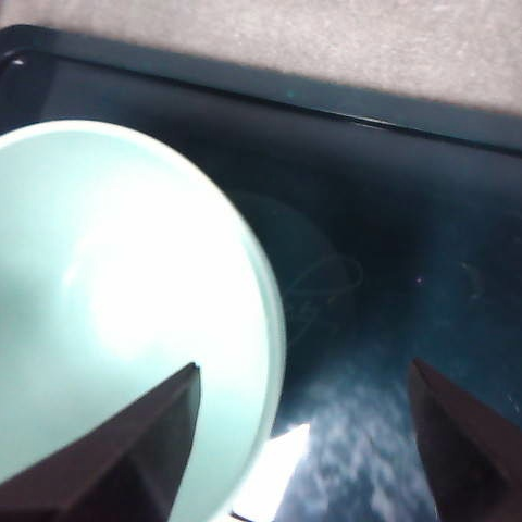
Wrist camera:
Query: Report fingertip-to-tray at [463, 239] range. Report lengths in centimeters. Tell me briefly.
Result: Looks like 7.1 cm.
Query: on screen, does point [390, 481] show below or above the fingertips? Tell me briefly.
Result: In the camera image, point [390, 481] is below the fingertips.
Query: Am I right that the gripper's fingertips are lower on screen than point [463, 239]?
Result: Yes.
